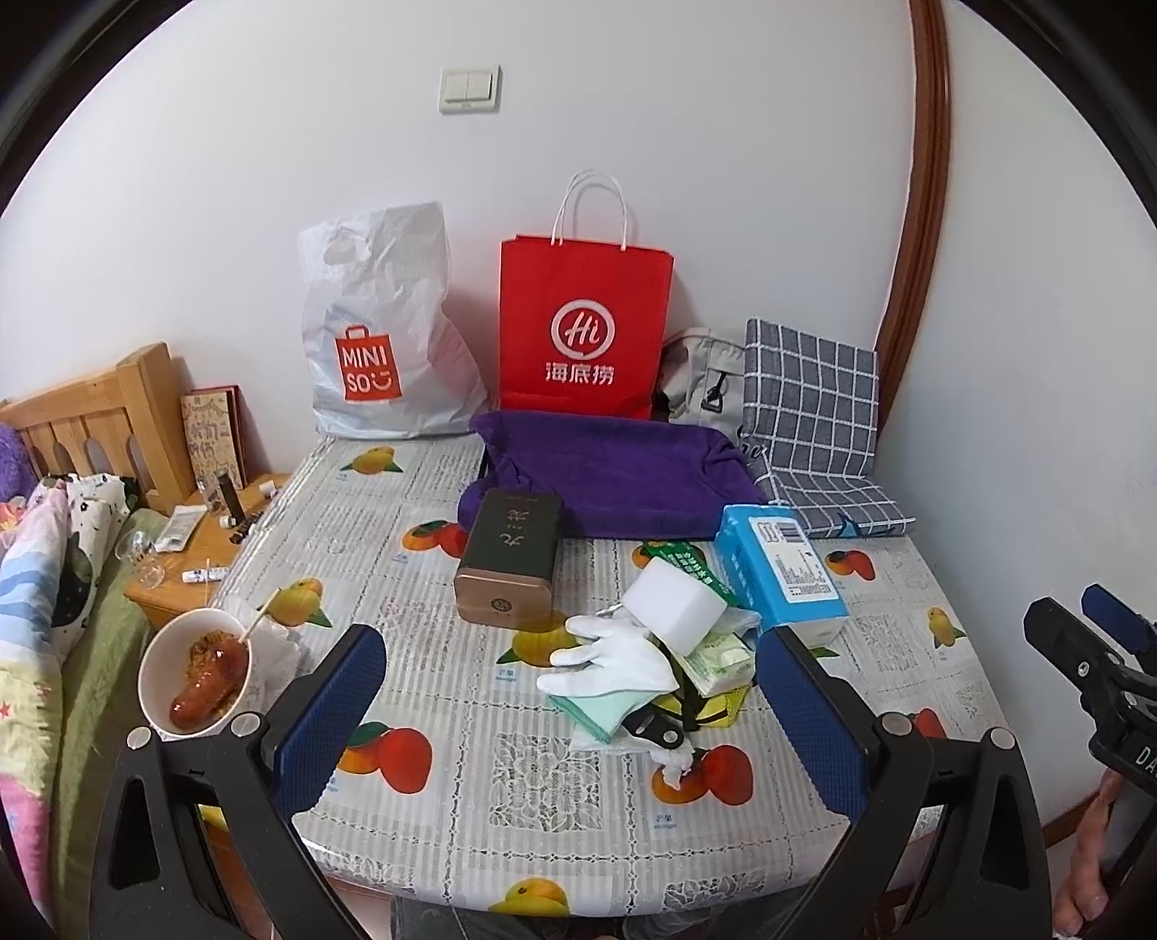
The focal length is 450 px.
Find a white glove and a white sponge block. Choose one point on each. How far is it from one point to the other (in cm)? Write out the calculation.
White glove: at (624, 661), depth ≈ 30.7 cm
White sponge block: at (664, 599), depth ≈ 31.7 cm
Gap across the image ≈ 5.4 cm
Depth gap = 31.7 - 30.7 = 1.0 cm
Straight-line distance = sqrt(gap across the image^2 + depth gap^2) = sqrt(5.4^2 + 1.0^2) = 5.5 cm
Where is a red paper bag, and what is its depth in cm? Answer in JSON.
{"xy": [580, 308], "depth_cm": 55.0}
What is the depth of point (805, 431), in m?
0.586
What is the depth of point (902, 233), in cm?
54.7
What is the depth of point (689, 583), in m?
0.309
